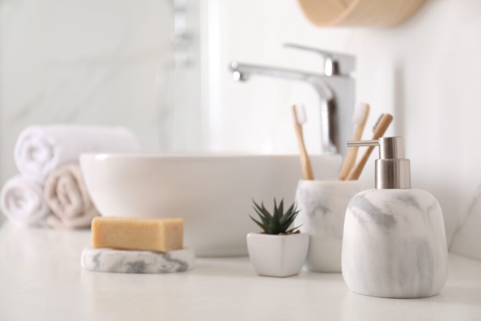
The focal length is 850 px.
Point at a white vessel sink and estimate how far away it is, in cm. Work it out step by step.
Position in the image: (197, 191)
Edge pixels: (88, 188), (334, 177)
Span in the image = sqrt((334 - 88)**2 + (188 - 177)**2) = 246 px
True span ~ 31.7 cm
Distance from the camera = focal length * true span / span in the image = 850 * 31.7 / 246 = 109.5 cm
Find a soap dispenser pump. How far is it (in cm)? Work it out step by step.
Position in the image: (393, 232)
Edge pixels: (384, 138), (399, 297)
Span in the image = sqrt((399 - 384)**2 + (297 - 138)**2) = 160 px
True span ~ 16.1 cm
Distance from the camera = focal length * true span / span in the image = 850 * 16.1 / 160 = 85.5 cm
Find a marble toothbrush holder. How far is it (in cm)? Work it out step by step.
Position in the image: (323, 220)
Edge pixels: (321, 271), (325, 181)
Span in the image = sqrt((325 - 321)**2 + (271 - 181)**2) = 90 px
True span ~ 10.6 cm
Distance from the camera = focal length * true span / span in the image = 850 * 10.6 / 90 = 100.1 cm
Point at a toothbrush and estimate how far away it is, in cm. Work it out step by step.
Position in the image: (358, 136)
Edge pixels: (343, 180), (364, 103)
Span in the image = sqrt((364 - 343)**2 + (180 - 103)**2) = 80 px
True span ~ 9.7 cm
Distance from the camera = focal length * true span / span in the image = 850 * 9.7 / 80 = 103.1 cm
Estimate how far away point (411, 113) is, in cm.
116.0
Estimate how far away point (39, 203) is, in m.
1.47
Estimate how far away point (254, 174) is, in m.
1.09
